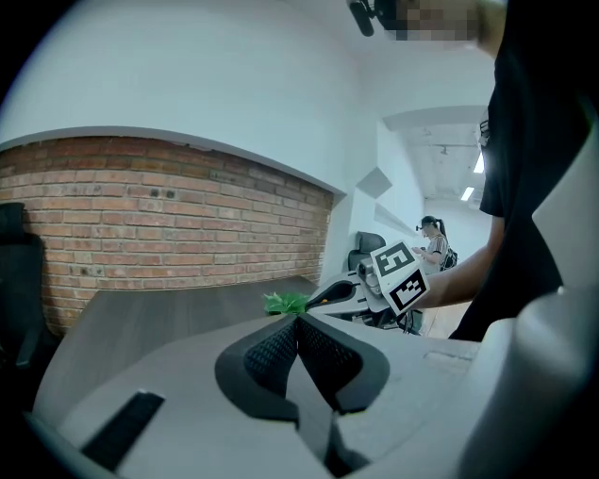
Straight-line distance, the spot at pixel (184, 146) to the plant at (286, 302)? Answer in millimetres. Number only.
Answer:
770
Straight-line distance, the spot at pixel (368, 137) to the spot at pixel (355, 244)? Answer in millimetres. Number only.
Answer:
840
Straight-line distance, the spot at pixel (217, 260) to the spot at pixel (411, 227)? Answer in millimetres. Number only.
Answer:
3611
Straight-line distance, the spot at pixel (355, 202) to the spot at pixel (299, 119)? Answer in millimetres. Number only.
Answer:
676
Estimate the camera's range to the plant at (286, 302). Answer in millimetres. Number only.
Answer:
441
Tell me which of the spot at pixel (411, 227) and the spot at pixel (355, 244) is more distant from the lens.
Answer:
spot at pixel (411, 227)
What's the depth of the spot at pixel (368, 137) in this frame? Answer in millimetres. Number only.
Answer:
868
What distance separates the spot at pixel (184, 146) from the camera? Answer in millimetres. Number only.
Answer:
457
